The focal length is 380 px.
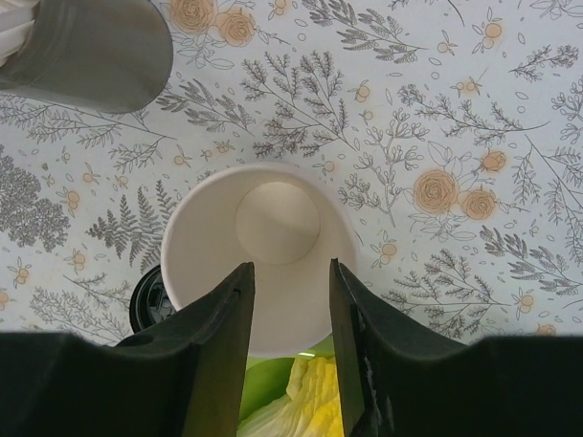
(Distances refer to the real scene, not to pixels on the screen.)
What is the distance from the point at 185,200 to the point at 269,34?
216 millimetres

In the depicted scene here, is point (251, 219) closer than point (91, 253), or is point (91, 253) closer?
point (251, 219)

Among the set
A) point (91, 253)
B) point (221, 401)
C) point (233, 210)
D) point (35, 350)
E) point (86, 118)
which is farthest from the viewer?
point (91, 253)

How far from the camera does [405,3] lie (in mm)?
307

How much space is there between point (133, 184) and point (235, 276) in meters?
0.260

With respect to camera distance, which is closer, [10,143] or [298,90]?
[298,90]

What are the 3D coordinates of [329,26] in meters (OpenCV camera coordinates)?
(0.032, -0.160, 0.313)

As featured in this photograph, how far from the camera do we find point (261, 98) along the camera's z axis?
0.327 m

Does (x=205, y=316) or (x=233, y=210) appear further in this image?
(x=233, y=210)

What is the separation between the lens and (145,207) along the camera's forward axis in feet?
1.147

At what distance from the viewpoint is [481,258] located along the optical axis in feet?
1.117

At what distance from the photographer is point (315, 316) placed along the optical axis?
184 millimetres

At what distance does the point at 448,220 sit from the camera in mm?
336

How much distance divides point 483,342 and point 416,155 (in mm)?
315

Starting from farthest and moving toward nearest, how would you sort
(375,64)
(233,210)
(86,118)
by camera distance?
(86,118) > (375,64) > (233,210)

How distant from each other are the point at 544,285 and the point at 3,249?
0.516 meters

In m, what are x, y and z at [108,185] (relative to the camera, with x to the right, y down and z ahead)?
(-0.169, -0.031, 0.348)

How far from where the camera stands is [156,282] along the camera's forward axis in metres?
0.337

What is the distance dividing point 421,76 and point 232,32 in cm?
16.4

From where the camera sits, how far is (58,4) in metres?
0.183

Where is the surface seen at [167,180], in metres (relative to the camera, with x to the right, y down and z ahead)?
(-0.113, -0.035, 0.344)

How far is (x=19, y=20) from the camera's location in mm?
167
